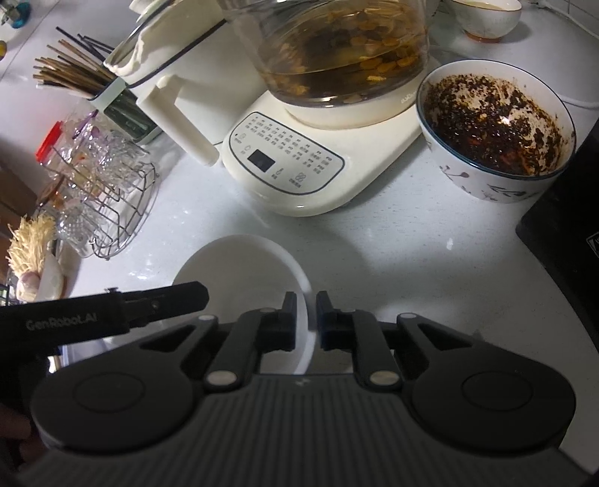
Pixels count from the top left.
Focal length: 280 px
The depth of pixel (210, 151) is 27.0cm.
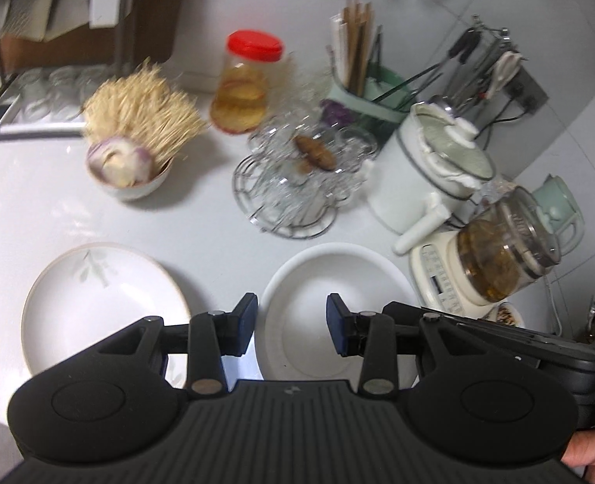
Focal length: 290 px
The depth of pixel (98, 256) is 25.3cm.
